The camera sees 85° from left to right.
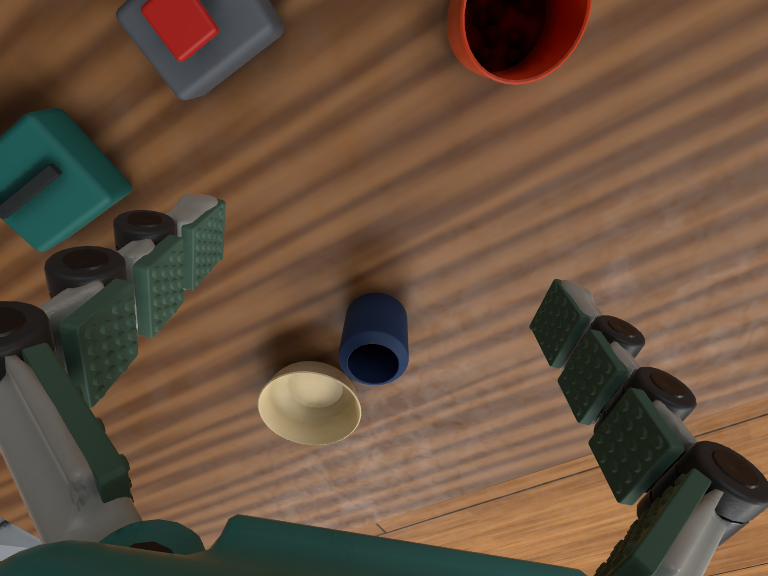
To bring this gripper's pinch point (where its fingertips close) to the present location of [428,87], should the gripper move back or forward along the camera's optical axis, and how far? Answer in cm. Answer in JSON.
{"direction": "forward", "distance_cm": 25.3}

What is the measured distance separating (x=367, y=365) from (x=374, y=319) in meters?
0.08

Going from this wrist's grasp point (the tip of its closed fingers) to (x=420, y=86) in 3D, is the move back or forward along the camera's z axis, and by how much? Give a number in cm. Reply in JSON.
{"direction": "forward", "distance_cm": 25.3}

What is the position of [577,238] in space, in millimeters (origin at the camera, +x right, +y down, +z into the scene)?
(222, -57, 478)

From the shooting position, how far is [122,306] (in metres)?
0.09

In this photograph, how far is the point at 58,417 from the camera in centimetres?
6.1

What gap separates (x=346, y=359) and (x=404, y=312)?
0.10 metres

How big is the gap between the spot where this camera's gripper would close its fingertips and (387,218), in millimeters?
330

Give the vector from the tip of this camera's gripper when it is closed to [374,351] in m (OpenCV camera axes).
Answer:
(-0.014, 0.090, 0.390)

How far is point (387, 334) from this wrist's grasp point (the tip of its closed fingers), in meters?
0.31

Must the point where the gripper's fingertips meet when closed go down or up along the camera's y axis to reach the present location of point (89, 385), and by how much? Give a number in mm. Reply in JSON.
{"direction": "down", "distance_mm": 27}

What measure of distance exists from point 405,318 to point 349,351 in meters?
0.09

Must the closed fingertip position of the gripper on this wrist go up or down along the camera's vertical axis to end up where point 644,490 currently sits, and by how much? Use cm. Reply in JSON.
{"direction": "down", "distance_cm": 5.4}

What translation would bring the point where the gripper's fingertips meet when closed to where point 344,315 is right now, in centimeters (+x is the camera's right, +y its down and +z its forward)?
(-5.3, 4.3, 39.2)

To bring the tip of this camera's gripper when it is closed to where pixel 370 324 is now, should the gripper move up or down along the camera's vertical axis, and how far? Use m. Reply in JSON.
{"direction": "down", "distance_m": 0.048}

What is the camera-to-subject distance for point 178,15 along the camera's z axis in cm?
31.3

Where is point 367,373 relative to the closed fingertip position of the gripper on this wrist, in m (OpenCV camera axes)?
(-0.022, 0.111, 0.353)

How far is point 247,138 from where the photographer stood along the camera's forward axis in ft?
1.42

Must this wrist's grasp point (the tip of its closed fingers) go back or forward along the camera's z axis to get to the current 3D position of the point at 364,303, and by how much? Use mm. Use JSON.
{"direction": "forward", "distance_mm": 350}

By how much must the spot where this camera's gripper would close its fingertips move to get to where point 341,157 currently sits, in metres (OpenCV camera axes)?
(-0.047, -0.130, 0.289)
